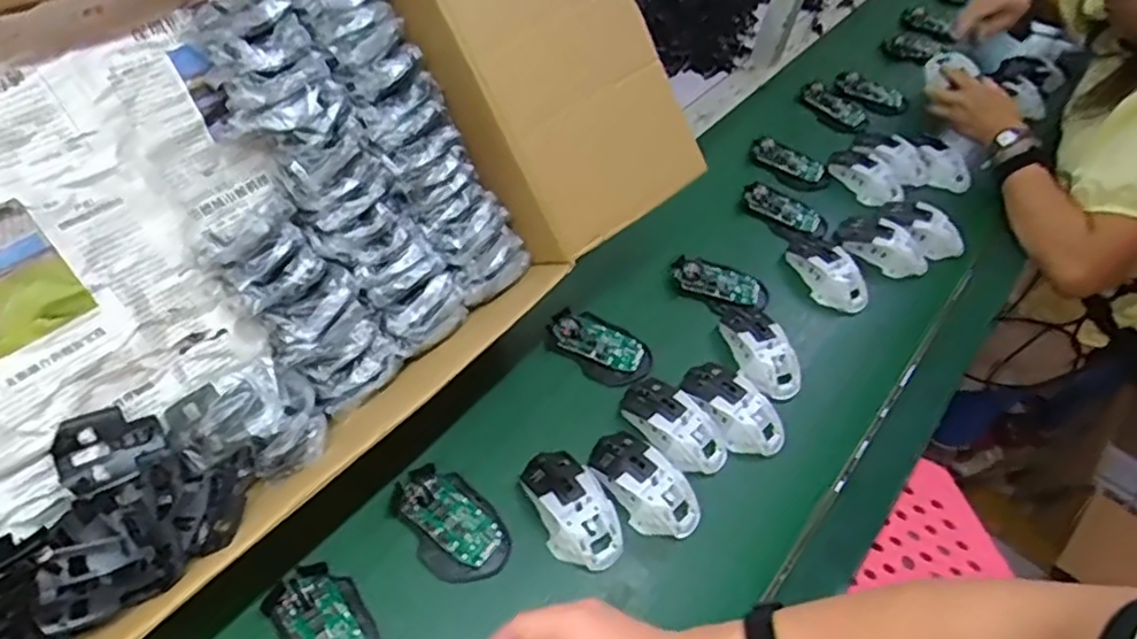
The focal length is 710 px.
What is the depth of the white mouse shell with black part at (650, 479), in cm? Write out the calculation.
Edge pixels: (610, 434), (685, 538)
Real size ≈ 12.0 cm
Apparent size = sqrt((685 - 610)^2 + (538 - 434)^2) = 128 px
Depth = focal length * real size / apparent size = 710 * 12.0 / 128 = 66.6 cm
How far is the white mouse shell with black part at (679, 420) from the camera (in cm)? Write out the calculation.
Edge pixels: (632, 384), (721, 468)
Real size ≈ 12.3 cm
Apparent size = sqrt((721 - 632)^2 + (468 - 384)^2) = 122 px
Depth = focal length * real size / apparent size = 710 * 12.3 / 122 = 71.6 cm
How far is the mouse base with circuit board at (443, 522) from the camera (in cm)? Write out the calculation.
Edge pixels: (416, 468), (485, 578)
Real size ≈ 11.6 cm
Apparent size = sqrt((485 - 416)^2 + (578 - 468)^2) = 130 px
Depth = focal length * real size / apparent size = 710 * 11.6 / 130 = 63.4 cm
